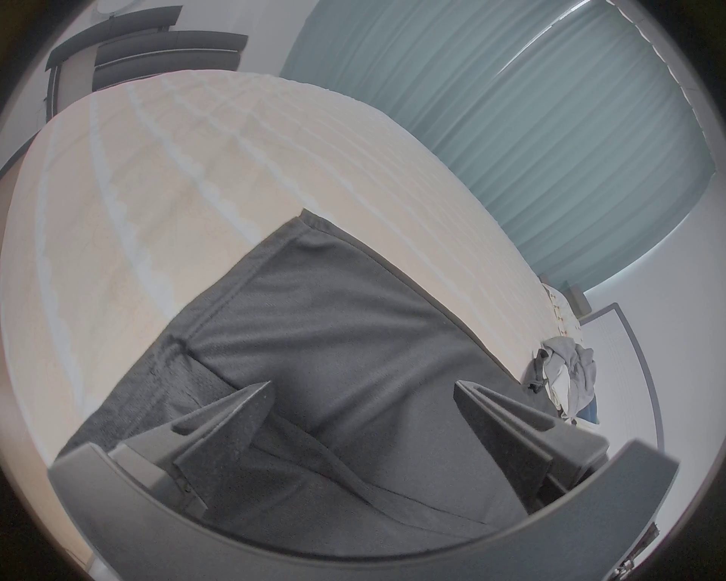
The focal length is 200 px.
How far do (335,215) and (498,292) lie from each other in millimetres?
379

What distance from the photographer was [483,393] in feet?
0.24

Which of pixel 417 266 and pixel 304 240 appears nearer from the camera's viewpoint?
pixel 304 240

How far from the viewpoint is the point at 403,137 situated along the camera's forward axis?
67.4cm

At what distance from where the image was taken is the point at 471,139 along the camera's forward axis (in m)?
1.01

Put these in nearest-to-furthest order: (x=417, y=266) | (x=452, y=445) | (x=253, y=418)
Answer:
(x=253, y=418), (x=452, y=445), (x=417, y=266)

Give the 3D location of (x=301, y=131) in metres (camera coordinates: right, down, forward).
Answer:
(-0.101, -0.265, 0.260)

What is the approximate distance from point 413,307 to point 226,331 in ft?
0.51

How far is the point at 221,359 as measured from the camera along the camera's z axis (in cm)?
8.9

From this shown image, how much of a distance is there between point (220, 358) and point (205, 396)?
2.2 cm

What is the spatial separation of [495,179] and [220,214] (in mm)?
1565

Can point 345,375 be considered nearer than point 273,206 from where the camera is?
Yes

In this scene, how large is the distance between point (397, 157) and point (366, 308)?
46.3 centimetres

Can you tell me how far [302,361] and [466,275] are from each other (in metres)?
0.30

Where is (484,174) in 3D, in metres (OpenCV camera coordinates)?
(0.848, -0.801, 1.093)

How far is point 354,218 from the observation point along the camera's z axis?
0.705ft

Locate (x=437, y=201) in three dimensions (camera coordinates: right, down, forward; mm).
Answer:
(179, -211, 422)

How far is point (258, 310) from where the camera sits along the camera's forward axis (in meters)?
0.11

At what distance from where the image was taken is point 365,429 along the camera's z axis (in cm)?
10.6

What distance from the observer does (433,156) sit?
0.84m

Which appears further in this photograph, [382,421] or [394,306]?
[394,306]

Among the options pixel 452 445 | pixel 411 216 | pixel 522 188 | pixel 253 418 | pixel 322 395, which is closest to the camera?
pixel 253 418

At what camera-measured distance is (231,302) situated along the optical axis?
0.11 m
